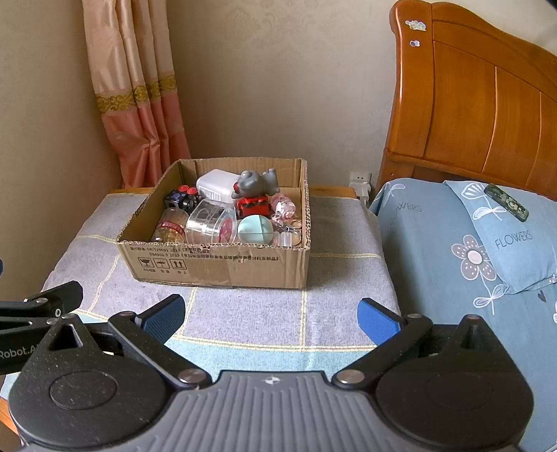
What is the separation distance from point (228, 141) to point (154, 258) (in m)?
0.773

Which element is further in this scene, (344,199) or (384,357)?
(344,199)

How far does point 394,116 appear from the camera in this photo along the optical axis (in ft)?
2.289

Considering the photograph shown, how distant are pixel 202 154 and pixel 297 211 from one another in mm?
728

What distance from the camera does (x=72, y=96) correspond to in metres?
0.501

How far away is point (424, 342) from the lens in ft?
0.246

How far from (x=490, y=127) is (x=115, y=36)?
1.116 meters

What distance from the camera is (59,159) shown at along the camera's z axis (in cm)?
51.5

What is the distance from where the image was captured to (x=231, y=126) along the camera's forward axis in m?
0.951

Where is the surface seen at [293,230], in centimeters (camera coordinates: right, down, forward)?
(2.3, 0.6, 40.3)

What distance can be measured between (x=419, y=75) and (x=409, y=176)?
0.327 m

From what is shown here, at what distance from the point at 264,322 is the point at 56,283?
1.150 feet

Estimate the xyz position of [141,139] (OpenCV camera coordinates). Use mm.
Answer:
(-397, -255, 676)

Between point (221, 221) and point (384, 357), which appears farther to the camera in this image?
point (221, 221)

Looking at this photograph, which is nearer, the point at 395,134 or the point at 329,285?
the point at 329,285

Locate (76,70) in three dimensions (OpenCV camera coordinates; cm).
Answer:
(-54.7, -43.4, 47.8)

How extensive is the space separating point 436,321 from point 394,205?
0.373 metres

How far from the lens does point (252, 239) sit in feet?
1.214

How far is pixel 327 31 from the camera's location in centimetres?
69.5

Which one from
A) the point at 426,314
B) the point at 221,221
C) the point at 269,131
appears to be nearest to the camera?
the point at 221,221

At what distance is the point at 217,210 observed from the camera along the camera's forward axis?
341 millimetres

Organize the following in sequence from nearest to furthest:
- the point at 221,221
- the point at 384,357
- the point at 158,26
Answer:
the point at 384,357
the point at 221,221
the point at 158,26

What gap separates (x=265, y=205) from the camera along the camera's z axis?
1.365 ft
